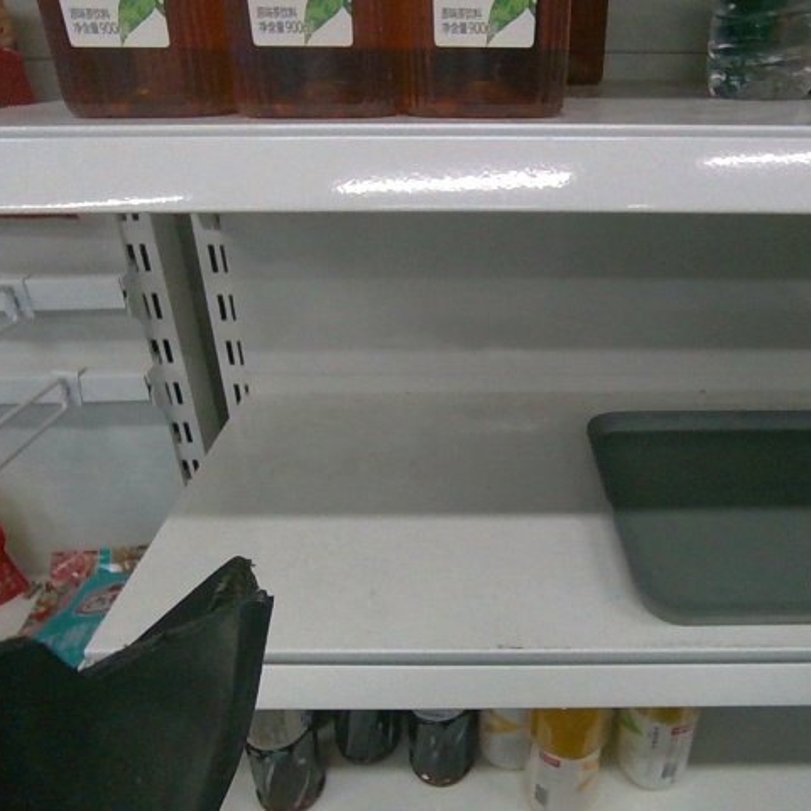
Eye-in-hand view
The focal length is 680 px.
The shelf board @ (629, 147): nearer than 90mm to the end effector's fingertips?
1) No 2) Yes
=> 1
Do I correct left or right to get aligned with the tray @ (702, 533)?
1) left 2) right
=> 2
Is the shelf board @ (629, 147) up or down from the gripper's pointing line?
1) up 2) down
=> 1
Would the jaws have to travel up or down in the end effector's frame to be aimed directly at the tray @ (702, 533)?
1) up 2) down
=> 2
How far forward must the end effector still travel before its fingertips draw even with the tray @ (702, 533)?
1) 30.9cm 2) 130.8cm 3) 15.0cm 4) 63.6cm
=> 1
